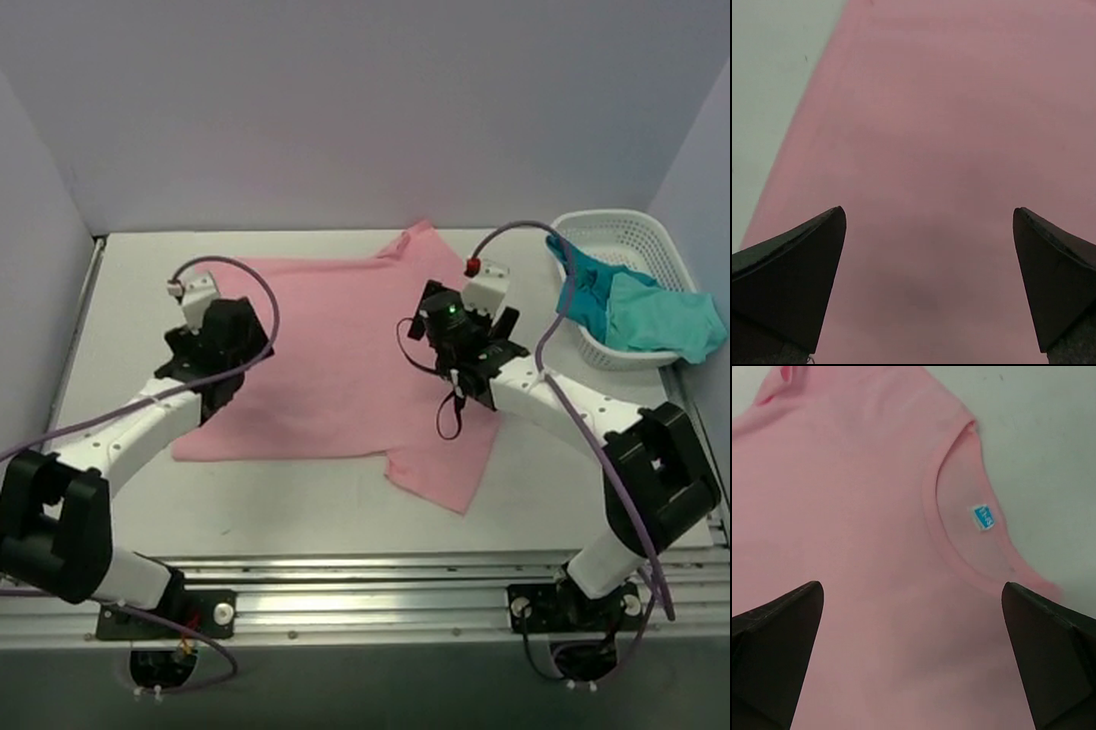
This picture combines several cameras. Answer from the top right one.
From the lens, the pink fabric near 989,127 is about 27.9 cm away.
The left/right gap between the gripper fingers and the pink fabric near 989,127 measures 4.7 cm to the right.
